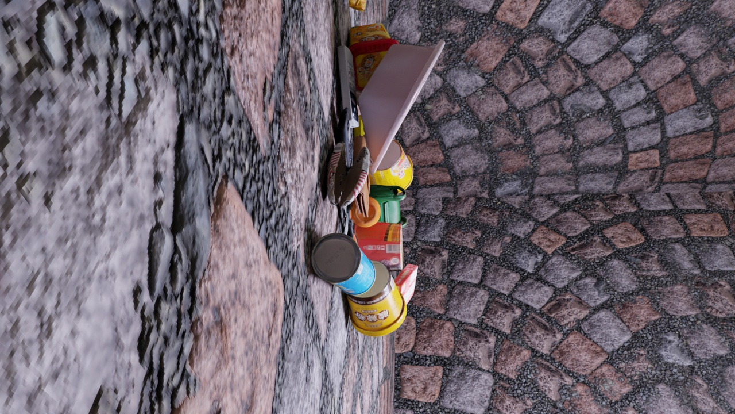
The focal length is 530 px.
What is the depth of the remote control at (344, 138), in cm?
96.9
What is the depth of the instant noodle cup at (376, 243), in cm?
122.6
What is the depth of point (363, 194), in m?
1.04
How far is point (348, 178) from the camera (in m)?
0.84
